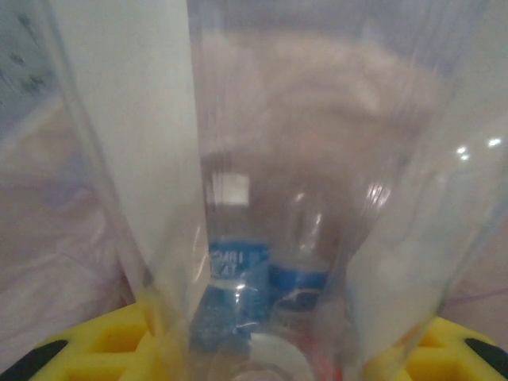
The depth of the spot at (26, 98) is 36 centimeters.
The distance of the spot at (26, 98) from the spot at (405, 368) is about 45 centimeters.
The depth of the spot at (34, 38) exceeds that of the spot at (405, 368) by 24 centimeters.
